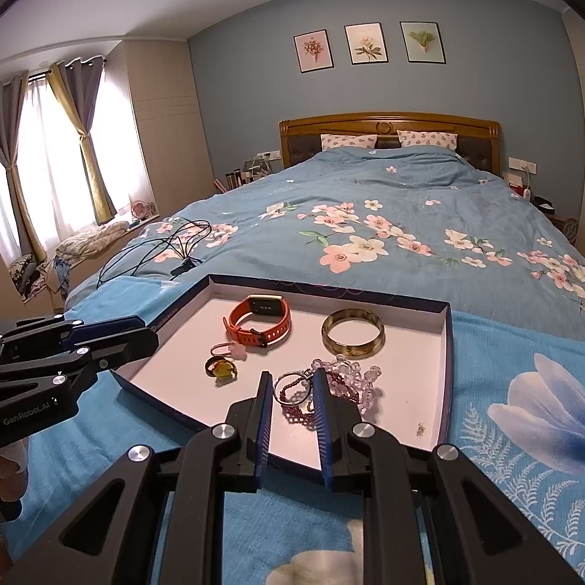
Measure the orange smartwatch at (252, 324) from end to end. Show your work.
True span ≈ 7.0 cm
Edge pixels: (232, 339), (285, 302)
Apparent span = √((285 - 232)² + (339 - 302)²) = 65 px
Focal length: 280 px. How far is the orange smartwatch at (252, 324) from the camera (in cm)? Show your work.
Distance from the camera = focal length · true span / apparent span = 280 · 7.0 / 65 = 30.2 cm
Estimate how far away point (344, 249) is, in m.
0.543
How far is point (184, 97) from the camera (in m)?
2.030
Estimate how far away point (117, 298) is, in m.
0.424
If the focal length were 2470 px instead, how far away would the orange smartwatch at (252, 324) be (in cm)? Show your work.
Distance from the camera = focal length · true span / apparent span = 2470 · 7.0 / 65 = 266.0 cm
